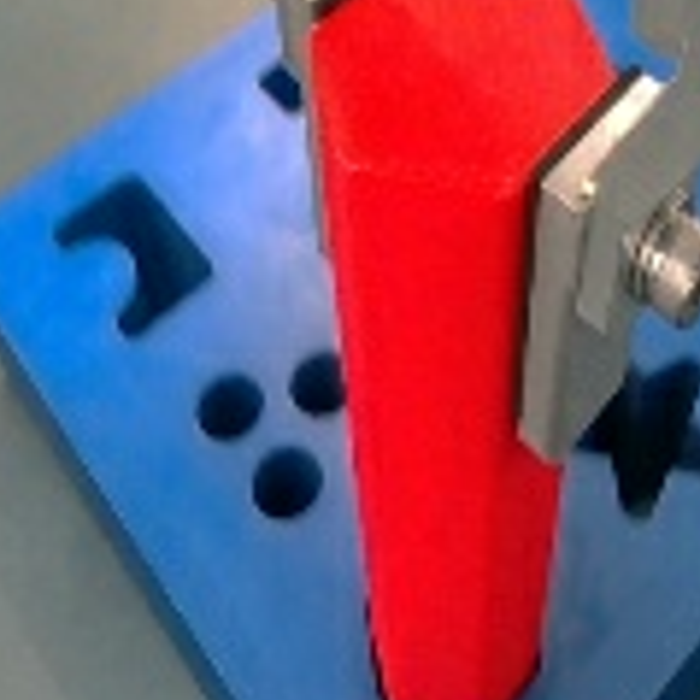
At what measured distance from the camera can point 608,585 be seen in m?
0.217

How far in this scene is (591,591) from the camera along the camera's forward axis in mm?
217

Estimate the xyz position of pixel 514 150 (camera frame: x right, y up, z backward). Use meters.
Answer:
(0.021, 0.019, -0.117)

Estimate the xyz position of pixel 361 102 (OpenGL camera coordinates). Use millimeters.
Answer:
(2, 24, -124)

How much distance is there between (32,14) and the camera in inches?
17.67

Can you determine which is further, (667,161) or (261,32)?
(261,32)

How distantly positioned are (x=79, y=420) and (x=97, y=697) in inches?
2.50

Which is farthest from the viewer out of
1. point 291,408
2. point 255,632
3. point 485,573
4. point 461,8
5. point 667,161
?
point 291,408

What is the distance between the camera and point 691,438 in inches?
9.56

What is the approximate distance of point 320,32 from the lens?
0.437 feet

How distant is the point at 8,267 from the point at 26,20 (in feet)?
0.614

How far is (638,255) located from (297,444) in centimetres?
14.7

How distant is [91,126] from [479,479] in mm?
302

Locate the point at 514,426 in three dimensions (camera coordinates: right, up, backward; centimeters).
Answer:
(2.6, -0.9, -14.1)

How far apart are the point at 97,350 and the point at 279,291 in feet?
0.177

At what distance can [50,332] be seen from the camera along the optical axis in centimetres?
27.7

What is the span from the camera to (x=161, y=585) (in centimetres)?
23.1

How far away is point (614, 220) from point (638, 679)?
0.121 m

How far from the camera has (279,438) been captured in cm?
24.9

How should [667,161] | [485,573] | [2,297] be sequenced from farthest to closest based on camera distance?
[2,297] → [485,573] → [667,161]

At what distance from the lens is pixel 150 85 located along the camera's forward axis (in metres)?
0.414

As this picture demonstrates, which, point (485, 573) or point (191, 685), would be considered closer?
point (485, 573)

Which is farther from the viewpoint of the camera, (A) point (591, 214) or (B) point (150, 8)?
(B) point (150, 8)
